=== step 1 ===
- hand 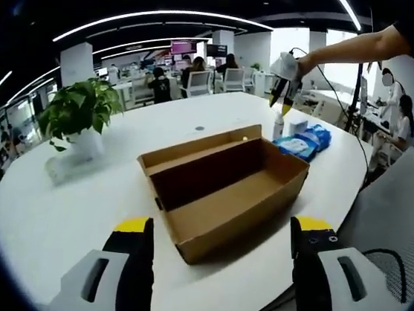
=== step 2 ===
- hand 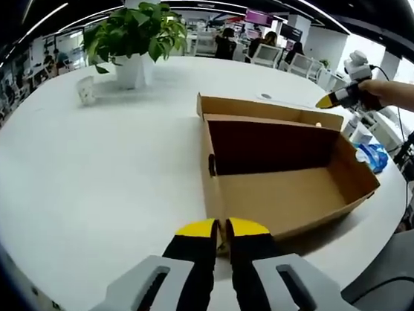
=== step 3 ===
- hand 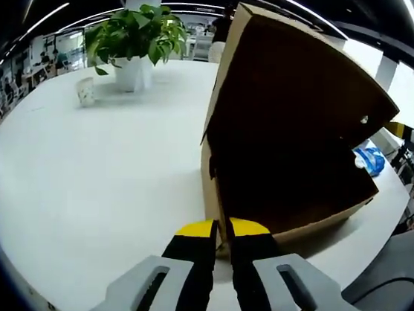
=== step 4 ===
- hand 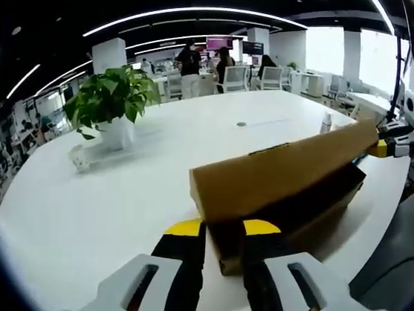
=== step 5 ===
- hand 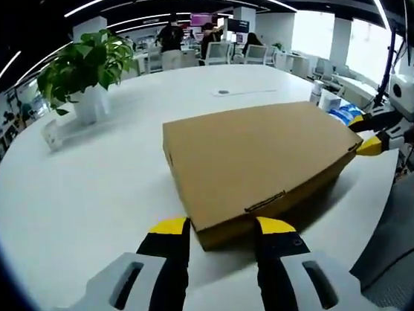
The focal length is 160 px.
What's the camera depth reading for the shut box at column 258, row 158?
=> about 6 inches
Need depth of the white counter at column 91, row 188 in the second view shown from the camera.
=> about 8 inches
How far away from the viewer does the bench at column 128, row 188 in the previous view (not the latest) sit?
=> about 14 inches
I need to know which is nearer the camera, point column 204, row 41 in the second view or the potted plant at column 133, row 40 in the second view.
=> the potted plant at column 133, row 40 in the second view
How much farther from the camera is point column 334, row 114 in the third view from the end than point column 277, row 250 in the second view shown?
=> 4 inches
